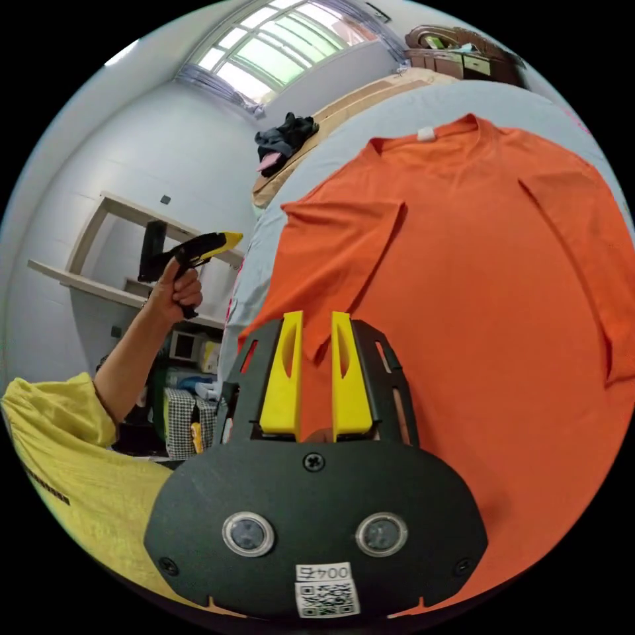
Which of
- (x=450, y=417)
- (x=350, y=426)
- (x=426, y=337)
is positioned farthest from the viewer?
(x=426, y=337)

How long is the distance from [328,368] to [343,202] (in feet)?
0.968

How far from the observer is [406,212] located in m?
0.224

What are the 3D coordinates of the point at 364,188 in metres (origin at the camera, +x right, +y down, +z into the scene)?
(0.083, -0.251, 0.287)

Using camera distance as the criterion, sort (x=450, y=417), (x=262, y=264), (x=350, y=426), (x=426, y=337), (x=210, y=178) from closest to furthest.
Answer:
1. (x=350, y=426)
2. (x=450, y=417)
3. (x=426, y=337)
4. (x=262, y=264)
5. (x=210, y=178)

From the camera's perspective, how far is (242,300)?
47.2 centimetres

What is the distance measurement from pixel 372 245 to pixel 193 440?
170.7cm

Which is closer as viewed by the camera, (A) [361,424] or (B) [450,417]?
(A) [361,424]

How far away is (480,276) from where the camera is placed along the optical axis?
15.1cm

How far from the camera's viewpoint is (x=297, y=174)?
0.493 metres

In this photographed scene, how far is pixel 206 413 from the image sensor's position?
1.047 m

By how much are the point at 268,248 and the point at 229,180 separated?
294.8 centimetres

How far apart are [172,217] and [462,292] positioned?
292.9 cm

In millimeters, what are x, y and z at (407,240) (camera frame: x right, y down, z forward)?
(118, -111, 217)

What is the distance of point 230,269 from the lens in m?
3.035

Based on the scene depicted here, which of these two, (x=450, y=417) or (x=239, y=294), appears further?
(x=239, y=294)

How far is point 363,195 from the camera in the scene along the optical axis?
285 millimetres

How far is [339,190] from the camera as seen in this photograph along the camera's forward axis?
328 millimetres

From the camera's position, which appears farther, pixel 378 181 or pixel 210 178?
pixel 210 178

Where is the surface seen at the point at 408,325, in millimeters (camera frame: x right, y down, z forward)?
(100, 2, 194)

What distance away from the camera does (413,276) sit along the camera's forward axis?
20.4 cm

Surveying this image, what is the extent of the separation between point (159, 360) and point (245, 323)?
1639mm

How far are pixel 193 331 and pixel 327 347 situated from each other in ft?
6.139
